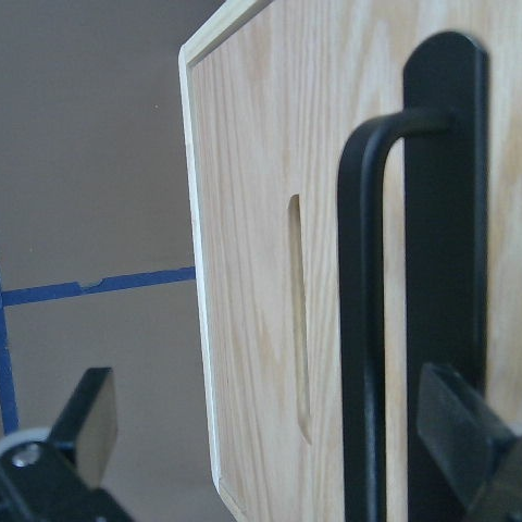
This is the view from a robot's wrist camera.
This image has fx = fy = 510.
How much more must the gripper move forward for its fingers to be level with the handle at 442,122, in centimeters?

Approximately 0.8cm.

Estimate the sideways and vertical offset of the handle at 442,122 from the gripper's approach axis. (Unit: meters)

Right by 0.051m, then up by 0.079m.

